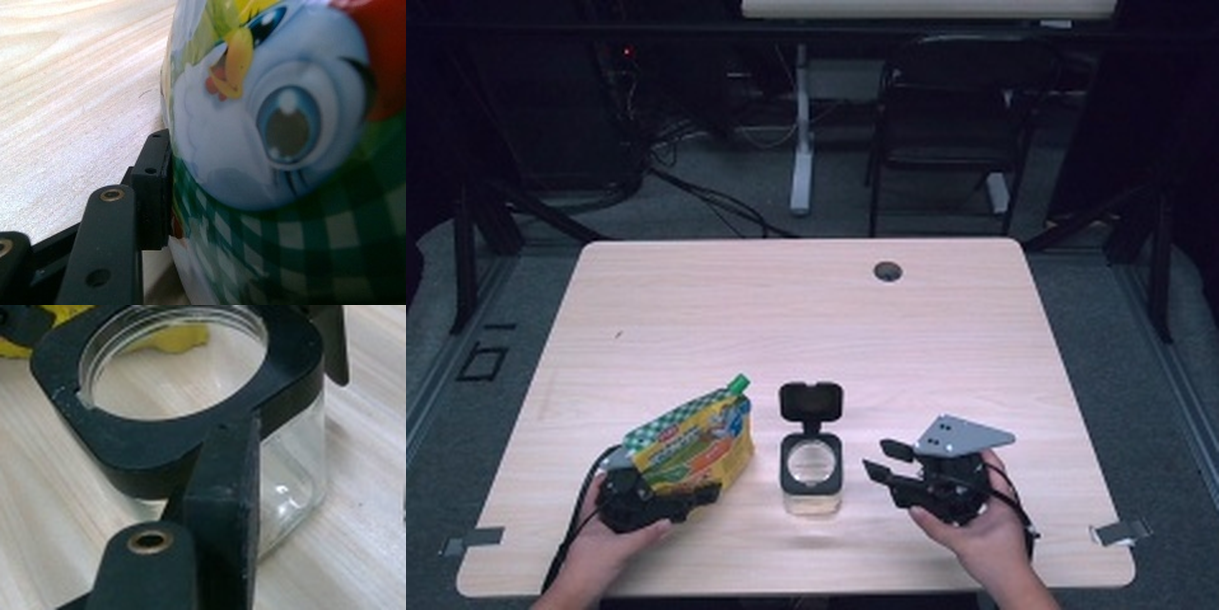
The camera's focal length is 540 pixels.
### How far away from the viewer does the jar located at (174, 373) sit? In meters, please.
0.276 m, roughly.

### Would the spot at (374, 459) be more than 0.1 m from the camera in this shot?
yes

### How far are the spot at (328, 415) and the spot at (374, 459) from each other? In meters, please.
~0.032 m

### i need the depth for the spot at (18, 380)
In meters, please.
0.293 m from the camera.

